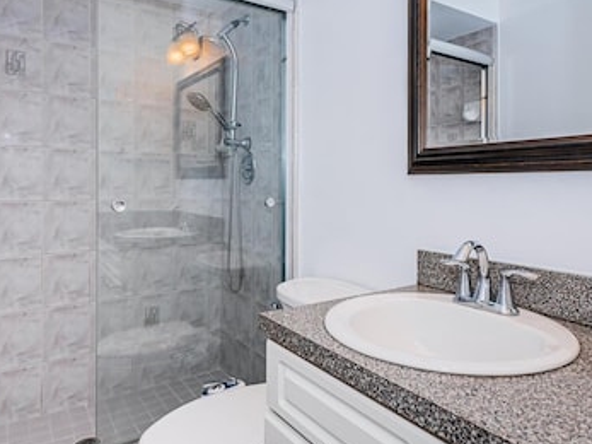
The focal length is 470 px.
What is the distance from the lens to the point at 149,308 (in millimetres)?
1841

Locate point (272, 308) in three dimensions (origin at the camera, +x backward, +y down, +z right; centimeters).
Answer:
(-206, 36, -10)

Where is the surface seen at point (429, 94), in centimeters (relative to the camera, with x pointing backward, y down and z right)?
(-133, -38, 39)

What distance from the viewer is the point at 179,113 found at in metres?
1.79

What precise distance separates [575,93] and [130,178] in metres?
1.42

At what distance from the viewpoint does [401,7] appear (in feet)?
4.64

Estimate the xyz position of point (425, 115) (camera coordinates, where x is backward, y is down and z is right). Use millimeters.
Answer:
(-1343, -317, 383)

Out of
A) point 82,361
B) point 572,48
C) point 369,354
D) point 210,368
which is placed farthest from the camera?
point 82,361

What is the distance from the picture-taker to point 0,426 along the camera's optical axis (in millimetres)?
2212

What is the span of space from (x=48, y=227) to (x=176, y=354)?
92cm

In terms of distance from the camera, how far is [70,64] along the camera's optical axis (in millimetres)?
2234

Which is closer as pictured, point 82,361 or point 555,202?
point 555,202

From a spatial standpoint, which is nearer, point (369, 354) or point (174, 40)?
point (369, 354)

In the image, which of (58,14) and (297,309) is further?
(58,14)

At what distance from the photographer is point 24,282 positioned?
2.24 meters

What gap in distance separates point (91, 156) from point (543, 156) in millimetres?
2029

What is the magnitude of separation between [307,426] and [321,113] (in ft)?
3.97

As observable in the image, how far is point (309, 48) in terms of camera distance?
6.17 feet

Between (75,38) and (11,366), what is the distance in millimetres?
1570

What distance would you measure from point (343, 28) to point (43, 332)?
1950mm

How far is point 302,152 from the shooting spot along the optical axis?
1975 millimetres

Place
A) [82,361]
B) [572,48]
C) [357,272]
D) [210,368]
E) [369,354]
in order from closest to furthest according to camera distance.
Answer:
1. [369,354]
2. [572,48]
3. [357,272]
4. [210,368]
5. [82,361]

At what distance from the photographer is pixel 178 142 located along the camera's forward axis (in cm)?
181
